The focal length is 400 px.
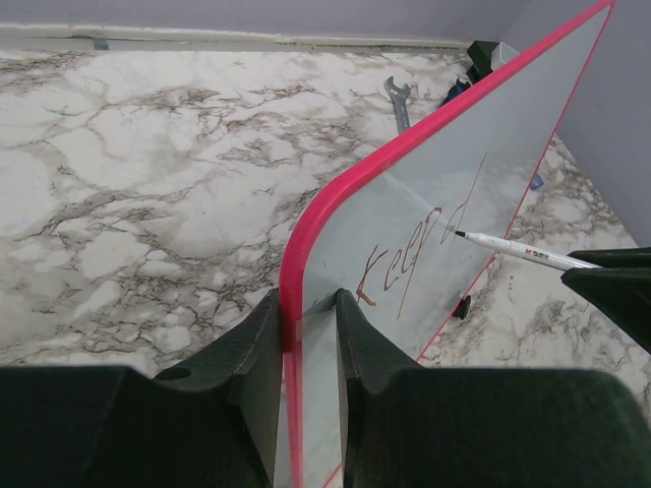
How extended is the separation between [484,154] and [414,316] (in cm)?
12.5

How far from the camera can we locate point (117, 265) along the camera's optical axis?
0.353 meters

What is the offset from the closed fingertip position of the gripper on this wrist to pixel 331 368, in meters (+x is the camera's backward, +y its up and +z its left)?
(-0.034, -0.036, -0.008)

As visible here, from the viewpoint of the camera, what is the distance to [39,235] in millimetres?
339

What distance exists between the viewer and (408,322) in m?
0.278

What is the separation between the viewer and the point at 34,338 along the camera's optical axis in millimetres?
306

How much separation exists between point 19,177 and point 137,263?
0.425 ft

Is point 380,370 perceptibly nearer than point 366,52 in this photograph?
Yes

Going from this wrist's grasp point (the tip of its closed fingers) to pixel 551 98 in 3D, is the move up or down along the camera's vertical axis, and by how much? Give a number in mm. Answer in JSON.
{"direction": "up", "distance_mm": 129}

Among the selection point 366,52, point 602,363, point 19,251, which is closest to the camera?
point 19,251

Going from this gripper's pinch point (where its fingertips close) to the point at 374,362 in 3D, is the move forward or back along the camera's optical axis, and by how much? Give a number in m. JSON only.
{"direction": "back", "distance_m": 0.067}

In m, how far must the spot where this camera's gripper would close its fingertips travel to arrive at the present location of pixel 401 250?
0.057

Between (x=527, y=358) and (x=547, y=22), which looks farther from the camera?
(x=547, y=22)

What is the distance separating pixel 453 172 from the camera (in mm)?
191

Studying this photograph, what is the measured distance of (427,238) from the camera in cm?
21.4

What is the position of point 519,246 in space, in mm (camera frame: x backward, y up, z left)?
(-261, 2, -125)

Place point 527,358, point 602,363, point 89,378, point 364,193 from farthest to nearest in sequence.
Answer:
point 602,363
point 527,358
point 364,193
point 89,378

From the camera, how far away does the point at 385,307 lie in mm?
211

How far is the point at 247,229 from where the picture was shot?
0.422m

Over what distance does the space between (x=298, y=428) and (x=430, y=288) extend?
0.139 meters

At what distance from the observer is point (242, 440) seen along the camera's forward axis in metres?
0.068

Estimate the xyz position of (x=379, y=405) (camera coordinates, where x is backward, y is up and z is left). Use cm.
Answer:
(-4.0, -1.6, -0.5)

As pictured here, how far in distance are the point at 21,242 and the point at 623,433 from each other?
0.412 meters

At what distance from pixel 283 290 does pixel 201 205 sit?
0.320 metres

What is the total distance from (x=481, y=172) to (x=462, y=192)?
25mm

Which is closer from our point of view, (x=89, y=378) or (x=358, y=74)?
(x=89, y=378)

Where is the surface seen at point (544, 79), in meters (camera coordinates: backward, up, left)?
(-0.248, 0.107, -0.136)
